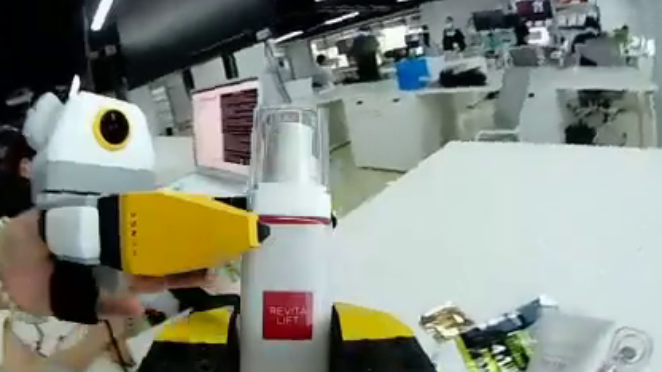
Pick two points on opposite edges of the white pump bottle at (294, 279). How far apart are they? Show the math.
Actual size ≈ 2.6 cm
Edge pixels: (242, 278), (328, 281)
Size in pixels = √((328 - 242)² + (281 - 278)²) = 86 px
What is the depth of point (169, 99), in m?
4.664
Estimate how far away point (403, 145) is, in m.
2.818
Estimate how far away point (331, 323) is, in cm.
9.6
